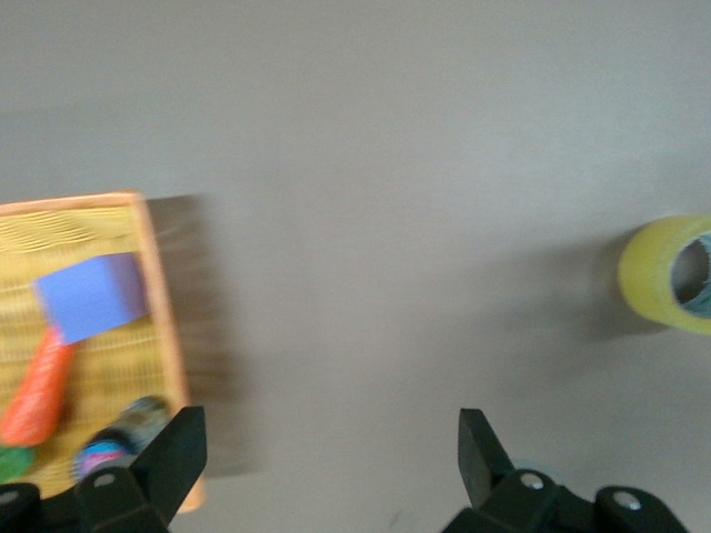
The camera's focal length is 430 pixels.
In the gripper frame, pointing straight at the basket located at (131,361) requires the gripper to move down.
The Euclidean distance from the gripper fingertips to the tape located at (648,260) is 14.4 inches.
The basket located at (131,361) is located 13.1 inches from the end effector's fingertips.
